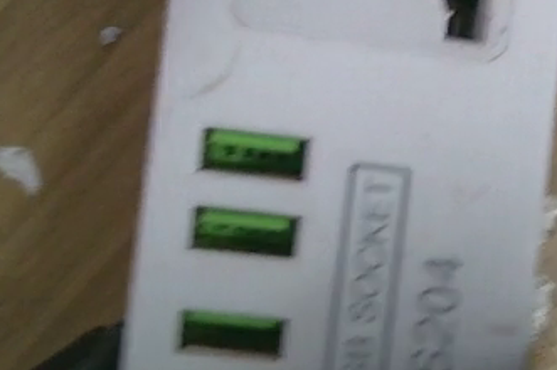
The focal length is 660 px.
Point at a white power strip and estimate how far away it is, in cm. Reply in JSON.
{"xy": [328, 330], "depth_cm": 8.0}
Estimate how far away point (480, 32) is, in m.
0.08
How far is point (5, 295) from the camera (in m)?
0.11
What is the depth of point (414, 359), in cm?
8.0
